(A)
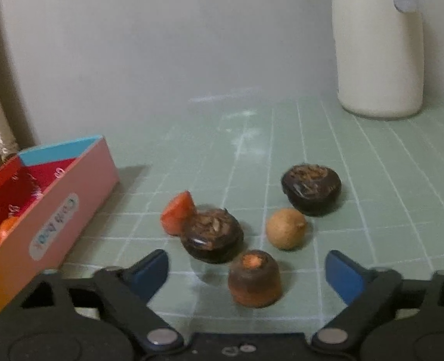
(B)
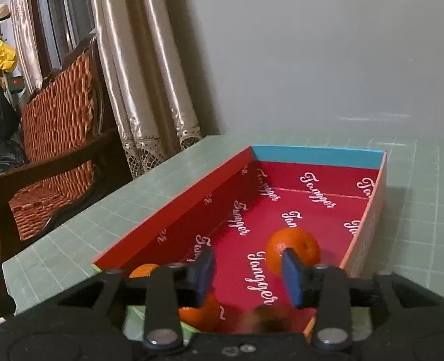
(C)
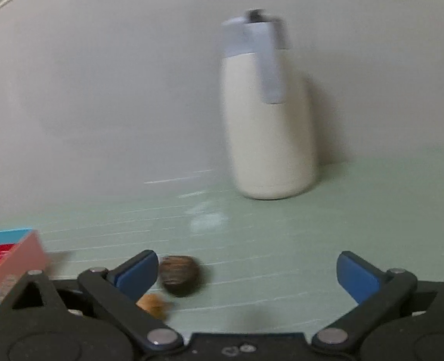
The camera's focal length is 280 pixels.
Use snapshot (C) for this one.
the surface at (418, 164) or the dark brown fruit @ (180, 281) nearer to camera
the dark brown fruit @ (180, 281)
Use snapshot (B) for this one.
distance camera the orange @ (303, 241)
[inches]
8.1 inches
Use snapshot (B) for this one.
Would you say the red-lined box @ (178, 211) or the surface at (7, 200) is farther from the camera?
the surface at (7, 200)
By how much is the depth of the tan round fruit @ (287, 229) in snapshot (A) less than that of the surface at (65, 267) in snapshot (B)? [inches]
5.5 inches
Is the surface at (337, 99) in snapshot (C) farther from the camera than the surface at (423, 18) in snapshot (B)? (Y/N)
Y
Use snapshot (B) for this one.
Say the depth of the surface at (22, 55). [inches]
62.4 inches
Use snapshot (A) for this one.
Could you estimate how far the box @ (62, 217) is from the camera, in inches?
8.8 inches
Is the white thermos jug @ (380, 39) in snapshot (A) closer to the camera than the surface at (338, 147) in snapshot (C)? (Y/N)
Y
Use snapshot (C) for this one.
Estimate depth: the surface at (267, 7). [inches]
17.6 inches
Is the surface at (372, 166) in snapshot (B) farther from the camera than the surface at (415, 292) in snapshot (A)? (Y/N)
Y
